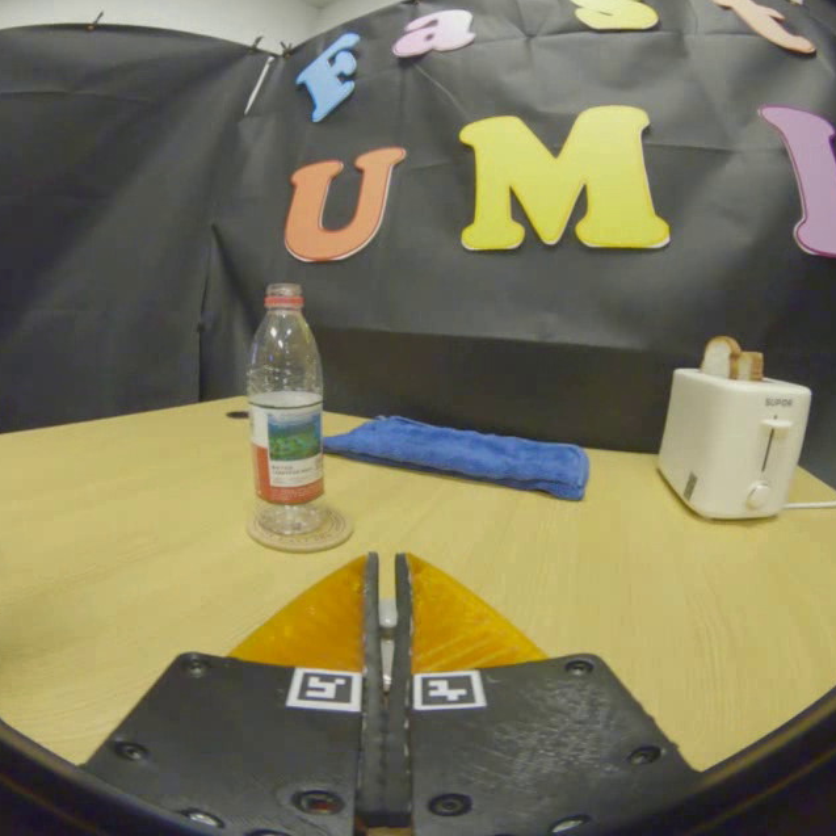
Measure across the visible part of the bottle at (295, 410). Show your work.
Real span ≈ 5.7 cm
Edges: (250, 412), (321, 409)
Span in pixels = √((321 - 250)² + (412 - 409)²) = 71 px
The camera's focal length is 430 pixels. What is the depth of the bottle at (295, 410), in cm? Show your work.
Depth = focal length · real span / span in pixels = 430 · 5.7 / 71 = 34.5 cm
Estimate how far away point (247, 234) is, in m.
1.160
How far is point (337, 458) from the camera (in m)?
0.611
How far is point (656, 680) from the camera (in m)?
0.149
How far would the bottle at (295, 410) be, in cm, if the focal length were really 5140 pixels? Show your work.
Depth = focal length · real span / span in pixels = 5140 · 5.7 / 71 = 412.6 cm
